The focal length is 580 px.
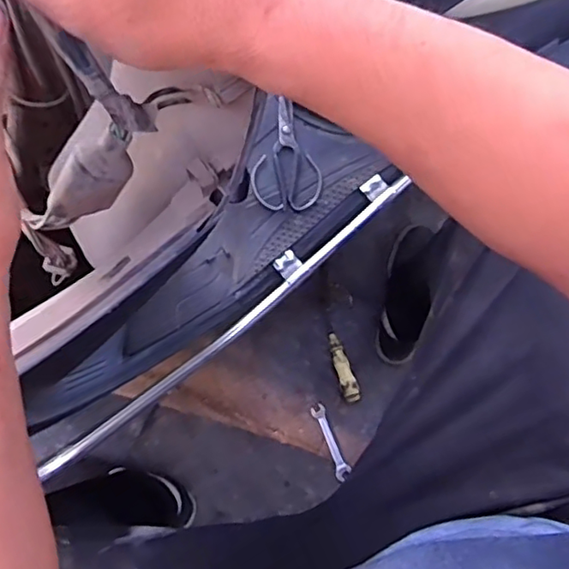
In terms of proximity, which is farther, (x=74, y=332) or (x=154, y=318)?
(x=154, y=318)

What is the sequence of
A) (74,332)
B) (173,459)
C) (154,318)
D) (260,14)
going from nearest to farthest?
(260,14)
(74,332)
(154,318)
(173,459)

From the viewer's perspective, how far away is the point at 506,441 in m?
0.560

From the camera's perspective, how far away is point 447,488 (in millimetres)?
546

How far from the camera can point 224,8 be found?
24.0cm

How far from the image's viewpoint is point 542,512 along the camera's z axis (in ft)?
1.817

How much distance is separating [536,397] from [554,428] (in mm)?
34

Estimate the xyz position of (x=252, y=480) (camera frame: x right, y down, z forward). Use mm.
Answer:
(-56, 341, 1017)

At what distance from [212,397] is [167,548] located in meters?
0.534

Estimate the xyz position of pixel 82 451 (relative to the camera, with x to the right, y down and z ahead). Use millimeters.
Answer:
(-206, 170, 597)

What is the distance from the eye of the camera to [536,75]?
0.267 metres

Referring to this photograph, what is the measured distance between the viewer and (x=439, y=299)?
25.44 inches

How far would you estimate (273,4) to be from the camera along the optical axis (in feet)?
0.805

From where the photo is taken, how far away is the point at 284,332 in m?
1.122

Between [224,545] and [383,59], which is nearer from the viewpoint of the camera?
[383,59]

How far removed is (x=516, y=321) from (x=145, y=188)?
37.8 cm

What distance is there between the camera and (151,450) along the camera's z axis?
1.047 metres

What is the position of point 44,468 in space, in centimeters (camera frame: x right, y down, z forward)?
(-22.9, 17.6, 55.8)

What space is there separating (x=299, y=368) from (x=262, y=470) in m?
0.198

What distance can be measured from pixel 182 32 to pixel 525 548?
38.3 cm

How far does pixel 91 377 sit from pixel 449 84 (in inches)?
19.82

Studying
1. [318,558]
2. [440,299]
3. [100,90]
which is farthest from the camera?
[440,299]

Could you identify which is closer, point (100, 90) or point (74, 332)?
point (100, 90)
